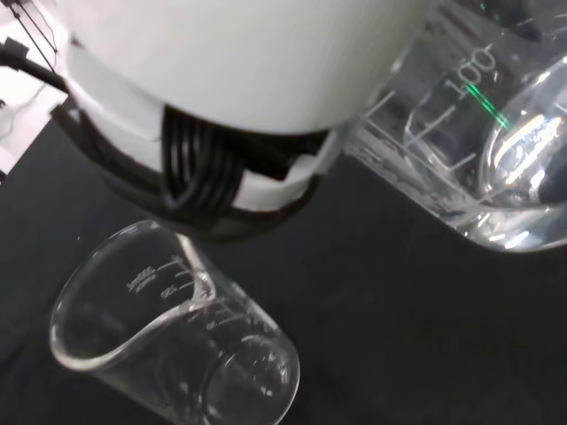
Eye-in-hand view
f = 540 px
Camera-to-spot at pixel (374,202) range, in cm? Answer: 31.7 centimetres
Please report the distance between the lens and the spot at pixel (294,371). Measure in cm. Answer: 26.8 centimetres
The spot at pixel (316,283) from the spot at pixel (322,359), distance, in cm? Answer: 4.6 centimetres
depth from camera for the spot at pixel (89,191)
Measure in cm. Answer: 50.1 centimetres
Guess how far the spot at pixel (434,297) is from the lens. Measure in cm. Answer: 25.8 centimetres
